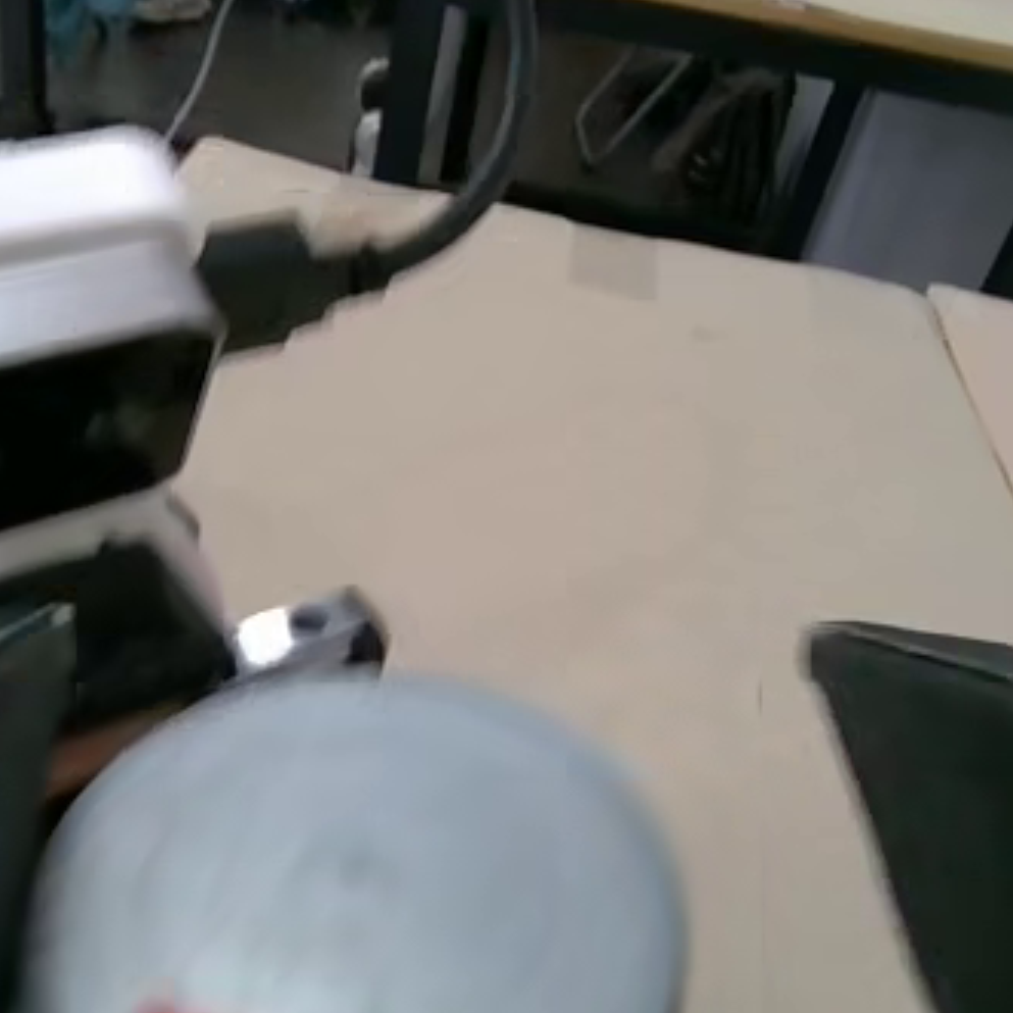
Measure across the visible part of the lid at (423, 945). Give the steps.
Actual size ~ 4.6 cm
Edge pixels: (39, 869), (681, 997)
Size in the image = sqrt((681 - 39)**2 + (997 - 869)**2) = 655 px
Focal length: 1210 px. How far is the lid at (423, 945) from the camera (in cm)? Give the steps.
Depth = focal length * actual size / size in the image = 1210 * 4.6 / 655 = 8.5 cm
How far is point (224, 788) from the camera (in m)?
0.09
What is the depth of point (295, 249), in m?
0.17
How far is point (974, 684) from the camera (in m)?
0.08
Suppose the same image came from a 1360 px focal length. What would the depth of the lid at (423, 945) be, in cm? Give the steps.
Depth = focal length * actual size / size in the image = 1360 * 4.6 / 655 = 9.6 cm
